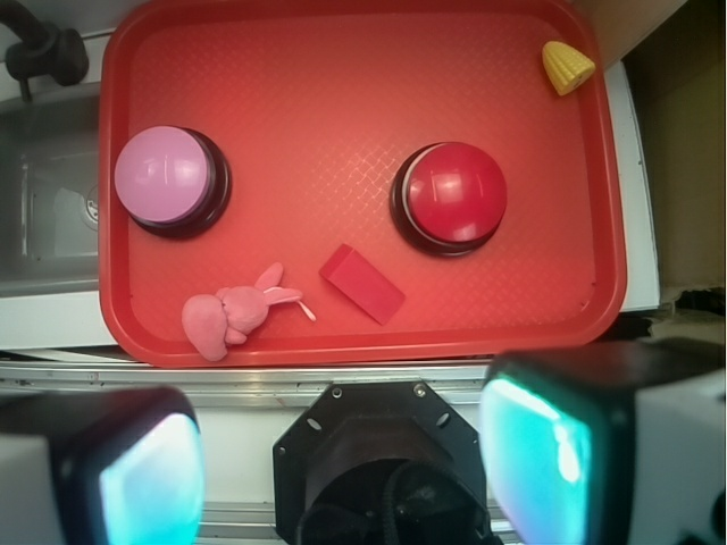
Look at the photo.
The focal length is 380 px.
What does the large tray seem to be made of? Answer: Hard plastic
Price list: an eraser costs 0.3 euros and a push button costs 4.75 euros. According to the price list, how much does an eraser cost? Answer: An eraser costs 0.3 euros.
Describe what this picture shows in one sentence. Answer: A gripper's wrist camera looks down at a red tray with two domed push buttons, a bunny toy, a reddish block and a small yellow ridged object, next to a sink.
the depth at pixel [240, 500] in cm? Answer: 28.5 cm
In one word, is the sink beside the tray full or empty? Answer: Empty
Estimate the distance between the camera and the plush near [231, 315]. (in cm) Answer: 26.5 cm
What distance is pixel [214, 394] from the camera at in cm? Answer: 27.9 cm
